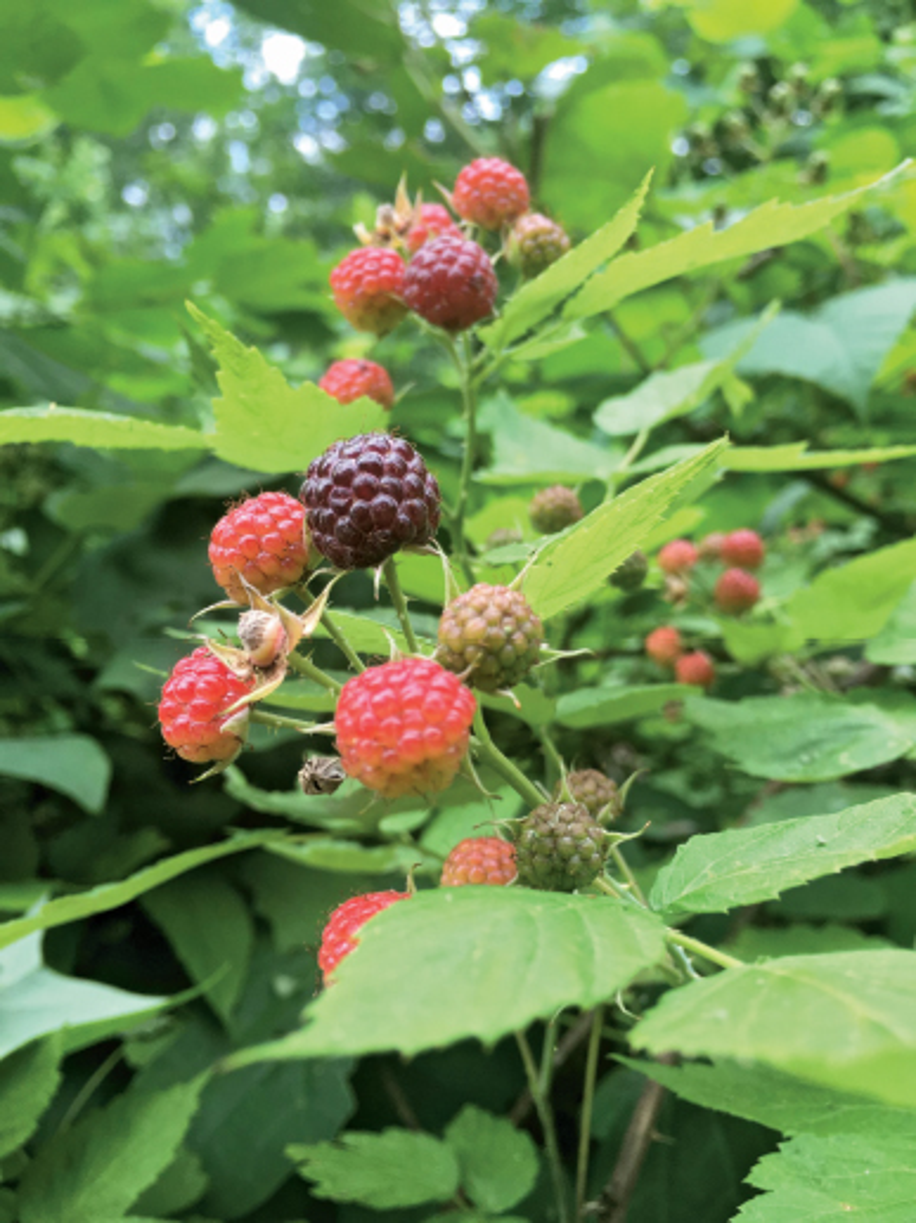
In camera coordinates, the raspberry at (403, 727) has a depth of 123 millimetres.
Between the surface at (413, 228) and the surface at (368, 751), the one closer to the camera is the surface at (368, 751).
The dark purple blackberry at (370, 500) appears at a camera distance of 138 millimetres.
In this image, the plant stem at (588, 1108) is behind the green leaf at (469, 973) by roughly 85 millimetres.
The camera's distance to the small green leaf at (379, 1169) comes out to 192 millimetres.
